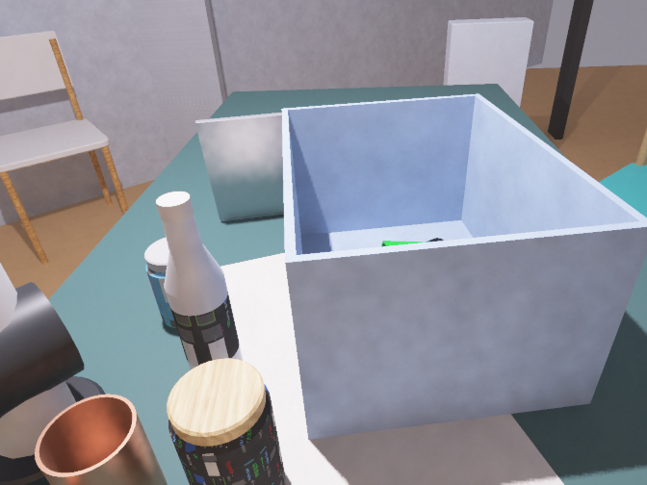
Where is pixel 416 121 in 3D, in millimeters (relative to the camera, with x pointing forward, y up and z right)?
(710, 186, 143)

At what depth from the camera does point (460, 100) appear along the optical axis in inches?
27.46

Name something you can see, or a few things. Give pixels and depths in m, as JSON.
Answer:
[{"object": "bottle", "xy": [195, 287], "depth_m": 0.459}, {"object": "jar", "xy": [225, 425], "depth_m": 0.337}]

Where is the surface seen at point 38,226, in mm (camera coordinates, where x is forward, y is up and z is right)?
(2371, 80, -1406)

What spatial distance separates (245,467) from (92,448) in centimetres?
16.5

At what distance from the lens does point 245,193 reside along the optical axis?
0.83m

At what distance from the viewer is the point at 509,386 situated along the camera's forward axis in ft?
1.50

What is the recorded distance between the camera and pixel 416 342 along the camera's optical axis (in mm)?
413

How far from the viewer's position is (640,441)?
446mm

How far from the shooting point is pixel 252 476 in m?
0.37

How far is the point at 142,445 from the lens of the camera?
0.39 meters

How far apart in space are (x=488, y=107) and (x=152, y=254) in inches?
19.47

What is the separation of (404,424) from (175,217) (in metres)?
0.31

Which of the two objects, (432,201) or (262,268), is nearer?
(262,268)

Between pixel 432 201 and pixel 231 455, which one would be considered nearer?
pixel 231 455

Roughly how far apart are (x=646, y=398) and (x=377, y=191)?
45.7 centimetres

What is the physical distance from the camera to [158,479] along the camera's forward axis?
41.9cm

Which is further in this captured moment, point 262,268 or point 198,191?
point 198,191
